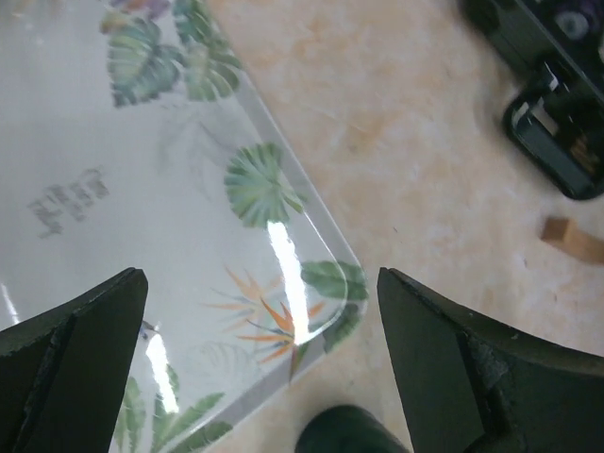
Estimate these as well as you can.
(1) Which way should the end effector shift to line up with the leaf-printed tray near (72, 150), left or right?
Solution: left
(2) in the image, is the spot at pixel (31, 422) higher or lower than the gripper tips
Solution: lower
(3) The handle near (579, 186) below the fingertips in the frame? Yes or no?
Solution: no
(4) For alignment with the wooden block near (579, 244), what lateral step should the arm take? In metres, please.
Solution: 0.328 m right
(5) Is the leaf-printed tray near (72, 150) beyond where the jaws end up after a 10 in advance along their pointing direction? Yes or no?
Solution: no
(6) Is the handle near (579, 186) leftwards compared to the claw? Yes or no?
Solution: no
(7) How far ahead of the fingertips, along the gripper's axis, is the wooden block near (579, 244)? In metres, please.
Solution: 0.172 m
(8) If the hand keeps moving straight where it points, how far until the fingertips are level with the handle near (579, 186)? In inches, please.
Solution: 7.8 in
